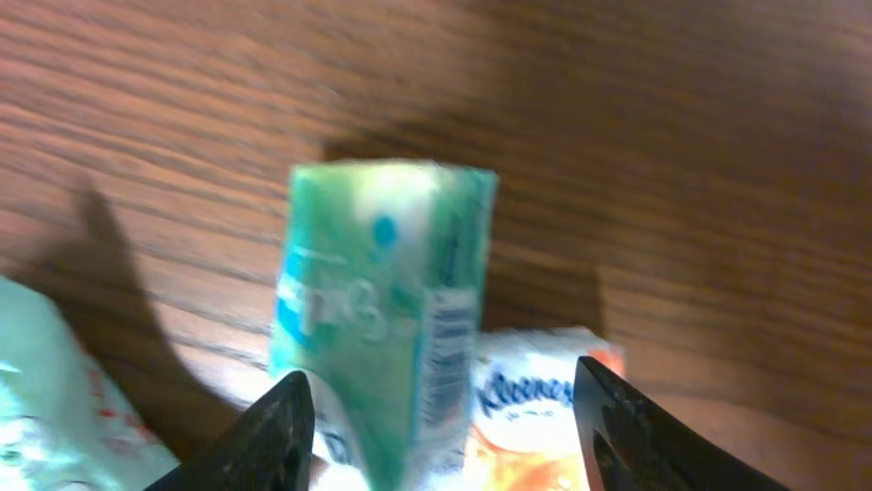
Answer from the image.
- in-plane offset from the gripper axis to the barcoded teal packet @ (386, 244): left: 1.0 centimeters; up: 3.2 centimeters
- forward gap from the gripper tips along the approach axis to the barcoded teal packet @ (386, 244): 1.3 centimeters
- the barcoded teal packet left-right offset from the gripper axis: left: 1.0 centimeters
